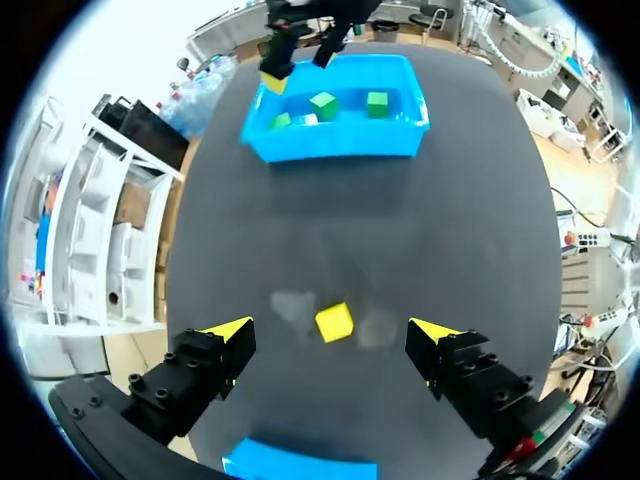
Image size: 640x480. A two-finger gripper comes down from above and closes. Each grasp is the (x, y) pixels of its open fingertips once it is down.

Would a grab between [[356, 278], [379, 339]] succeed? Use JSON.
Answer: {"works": false, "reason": "misses"}

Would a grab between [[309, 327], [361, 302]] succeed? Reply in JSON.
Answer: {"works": true}

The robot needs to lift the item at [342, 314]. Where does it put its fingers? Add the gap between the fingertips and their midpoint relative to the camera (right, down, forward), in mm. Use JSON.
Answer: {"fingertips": [[315, 327], [359, 312]], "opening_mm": 54, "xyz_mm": [8, 87, 231]}

